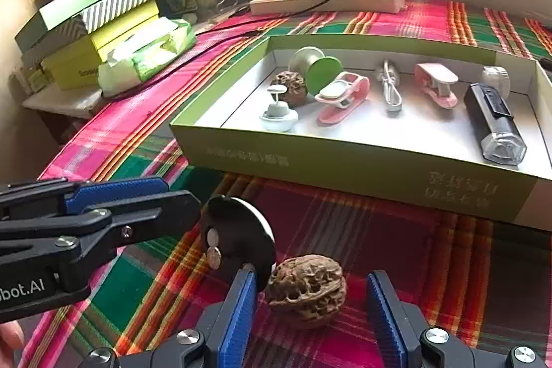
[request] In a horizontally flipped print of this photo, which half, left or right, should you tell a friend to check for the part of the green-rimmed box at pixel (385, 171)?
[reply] left
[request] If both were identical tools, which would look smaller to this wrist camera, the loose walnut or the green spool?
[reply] the green spool
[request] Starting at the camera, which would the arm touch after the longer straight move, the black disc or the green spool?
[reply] the green spool
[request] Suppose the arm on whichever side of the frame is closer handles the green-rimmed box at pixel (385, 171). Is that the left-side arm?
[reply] no
